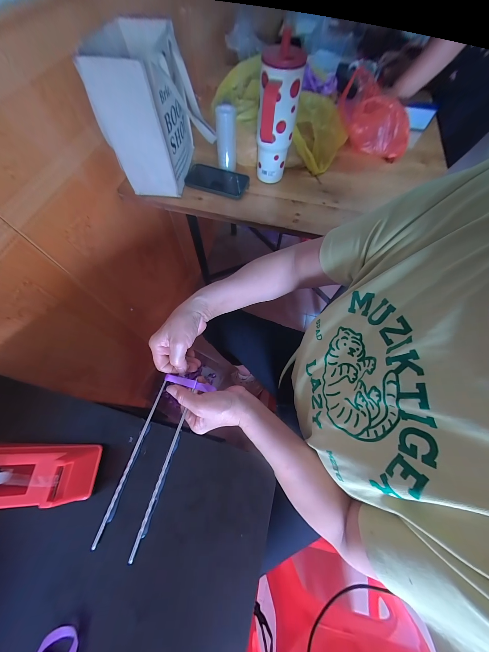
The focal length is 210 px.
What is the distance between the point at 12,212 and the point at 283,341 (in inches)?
24.79

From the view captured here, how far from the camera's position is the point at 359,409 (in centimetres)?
21.9

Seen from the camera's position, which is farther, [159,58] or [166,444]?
[159,58]

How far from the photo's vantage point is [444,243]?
177mm

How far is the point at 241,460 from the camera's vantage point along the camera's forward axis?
0.974 ft

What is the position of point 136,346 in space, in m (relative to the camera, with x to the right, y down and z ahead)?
(-0.422, 0.079, 0.819)

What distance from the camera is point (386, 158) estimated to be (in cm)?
63.8

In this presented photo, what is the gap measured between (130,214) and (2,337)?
44.7 cm

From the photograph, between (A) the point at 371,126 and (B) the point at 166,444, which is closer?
(B) the point at 166,444

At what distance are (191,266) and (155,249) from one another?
0.253 meters

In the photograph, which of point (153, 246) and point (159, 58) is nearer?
point (159, 58)

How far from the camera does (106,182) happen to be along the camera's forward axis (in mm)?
553

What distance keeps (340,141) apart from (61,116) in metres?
0.716

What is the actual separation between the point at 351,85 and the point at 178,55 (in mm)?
452

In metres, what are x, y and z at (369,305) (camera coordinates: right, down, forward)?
(0.139, -0.023, 0.233)

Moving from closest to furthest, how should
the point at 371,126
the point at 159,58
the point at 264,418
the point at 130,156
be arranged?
the point at 264,418 < the point at 159,58 < the point at 130,156 < the point at 371,126

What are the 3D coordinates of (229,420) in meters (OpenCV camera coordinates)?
(-0.021, 0.132, 0.291)

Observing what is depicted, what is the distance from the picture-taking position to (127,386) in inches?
31.74

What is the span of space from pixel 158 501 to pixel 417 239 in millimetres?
419

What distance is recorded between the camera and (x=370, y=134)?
0.597 meters

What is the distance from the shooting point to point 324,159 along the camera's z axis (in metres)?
0.608

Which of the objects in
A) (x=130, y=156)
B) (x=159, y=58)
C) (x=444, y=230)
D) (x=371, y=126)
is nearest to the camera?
(x=444, y=230)

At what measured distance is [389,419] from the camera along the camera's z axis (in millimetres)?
191
